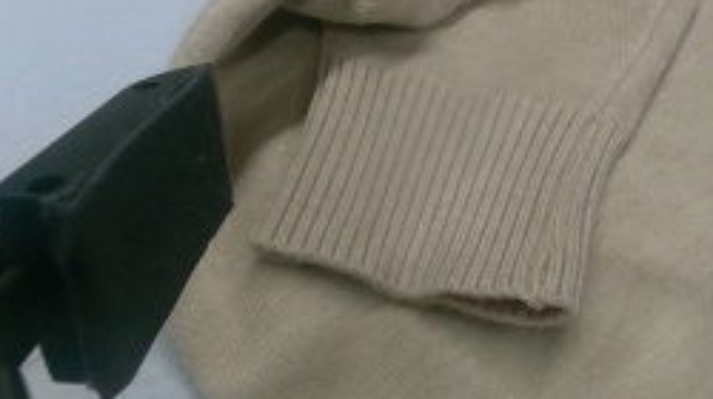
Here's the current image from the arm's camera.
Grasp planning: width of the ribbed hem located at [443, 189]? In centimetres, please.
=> about 8 cm
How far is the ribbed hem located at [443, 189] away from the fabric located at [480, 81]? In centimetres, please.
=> about 4 cm
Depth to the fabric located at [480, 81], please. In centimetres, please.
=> about 18 cm
